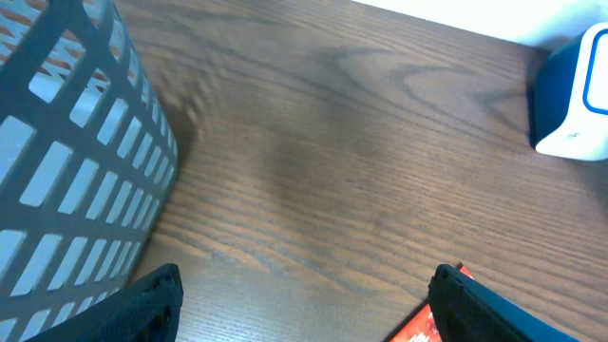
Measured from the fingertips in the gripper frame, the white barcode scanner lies 27 cm to the right, 1 cm up and 25 cm forward.
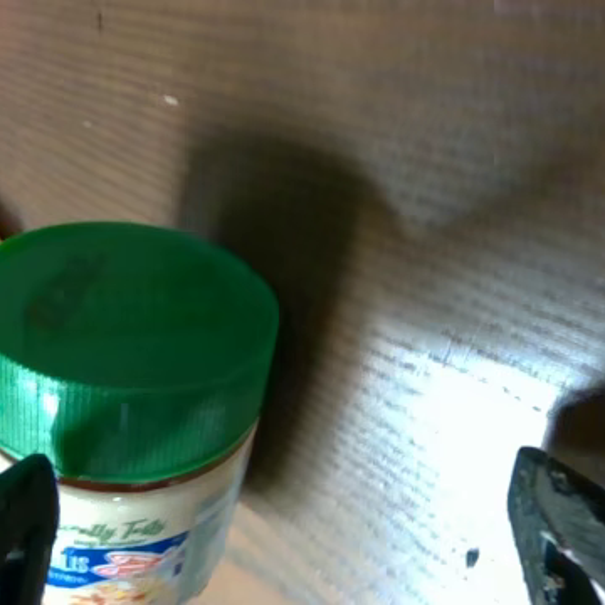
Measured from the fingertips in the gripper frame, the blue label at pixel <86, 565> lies 4 cm to the left, 2 cm down and 1 cm forward.
